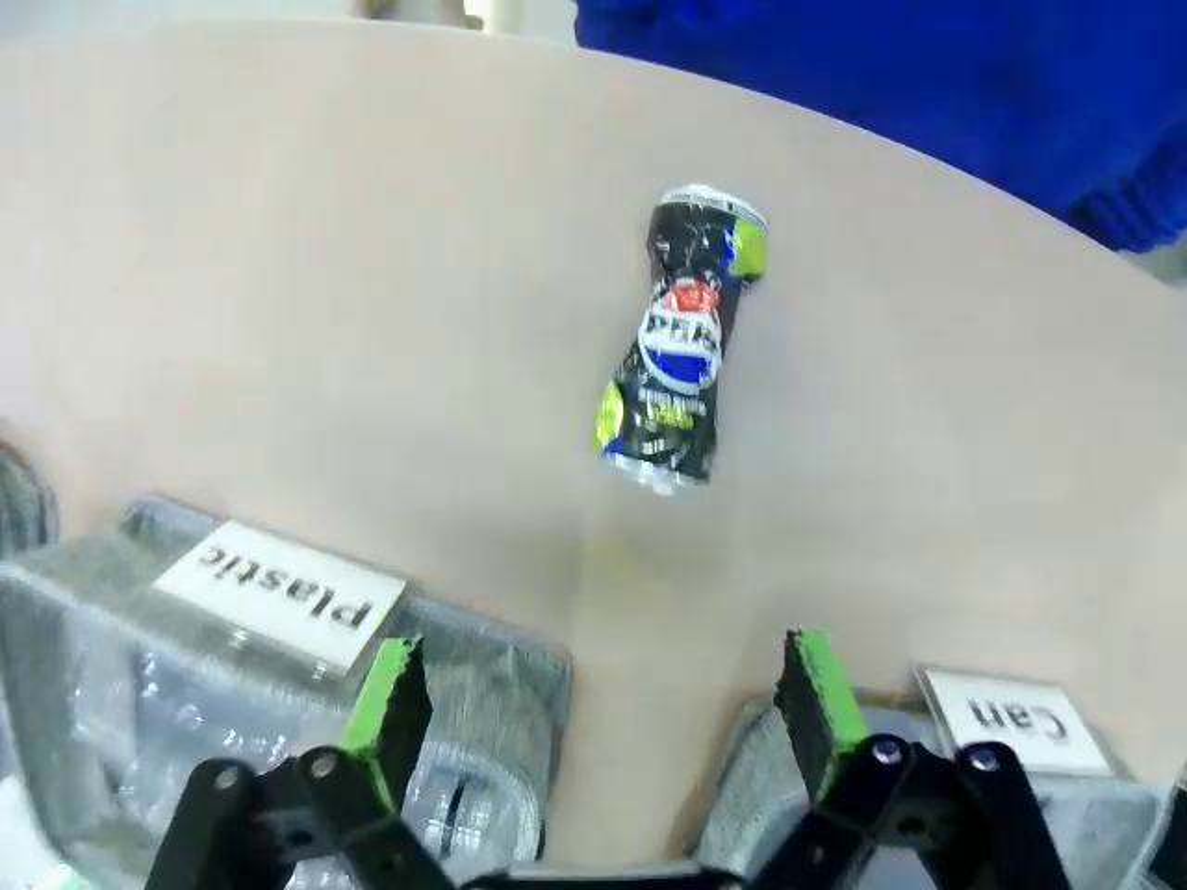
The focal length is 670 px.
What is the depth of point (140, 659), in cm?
33.3
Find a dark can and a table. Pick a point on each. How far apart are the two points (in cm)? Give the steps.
Dark can: at (681, 338), depth: about 28.2 cm
Table: at (280, 279), depth: about 33.3 cm
Gap across the image: about 21.5 cm
Depth gap = 33.3 - 28.2 = 5.1 cm
Straight-line distance = sqrt(gap across the image^2 + depth gap^2) = sqrt(21.5^2 + 5.1^2) = 22.1 cm
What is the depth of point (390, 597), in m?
0.317
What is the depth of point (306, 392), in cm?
33.4
